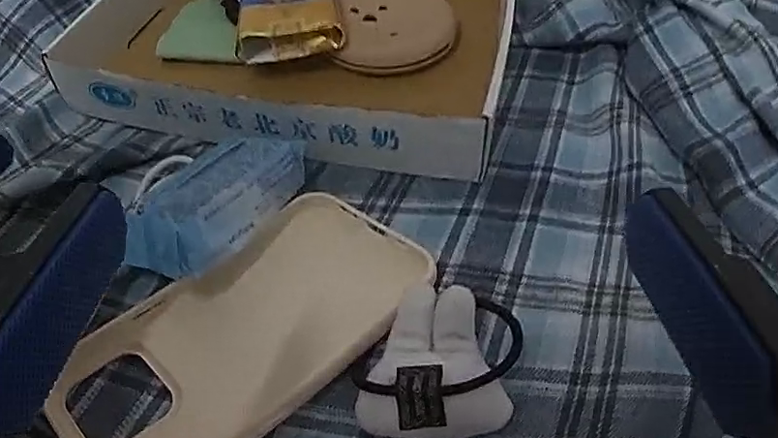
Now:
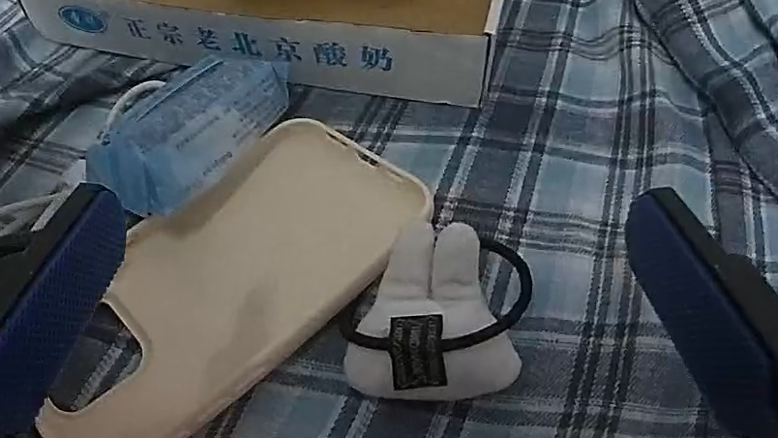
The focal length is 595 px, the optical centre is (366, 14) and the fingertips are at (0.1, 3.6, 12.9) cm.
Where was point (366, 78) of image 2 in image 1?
[375, 155]
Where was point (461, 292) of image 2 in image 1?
[459, 345]
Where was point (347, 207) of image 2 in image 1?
[358, 272]
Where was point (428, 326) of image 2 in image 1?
[430, 374]
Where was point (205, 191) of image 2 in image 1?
[231, 257]
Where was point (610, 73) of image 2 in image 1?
[601, 146]
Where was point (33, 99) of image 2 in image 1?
[65, 168]
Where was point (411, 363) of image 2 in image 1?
[415, 407]
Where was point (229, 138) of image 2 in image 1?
[252, 210]
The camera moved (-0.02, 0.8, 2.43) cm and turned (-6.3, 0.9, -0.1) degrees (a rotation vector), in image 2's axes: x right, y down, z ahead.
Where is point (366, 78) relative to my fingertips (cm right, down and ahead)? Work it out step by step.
In image 1: (375, 155)
Lens distortion: small
Without the rotation = (375, 155) rotated by (6.3, -0.9, 0.1) degrees = (365, 87)
Shift in y = 87 - 78 = 9 px, too small to triangulate
Depth ≈ 24.0 cm
Right of the camera = (x - centre x) * depth / focal length = (366 - 366) * 24.0 / 595 = 0.0 cm
Down from the camera = (y - centre y) * depth / focal length = (78 - 14) * 24.0 / 595 = 2.6 cm
Offset = (right, down, depth) - fingertips = (0.0, 2.6, 24.0) - (0.1, 3.6, 12.9) = (-0.1, -1.0, 11.1) cm
Would closing now pinch that exact spot? no
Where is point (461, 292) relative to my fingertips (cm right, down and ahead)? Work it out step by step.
In image 1: (459, 345)
Lens distortion: too large to triangulate
Depth ≈ 14.7 cm
Right of the camera ≈ 2.6 cm
Down from the camera ≈ 7.5 cm
Offset = (right, down, depth) - fingertips = (2.6, 7.5, 14.7) - (0.1, 3.6, 12.9) = (2.5, 3.9, 1.8) cm
Would closing now pinch that exact spot? no
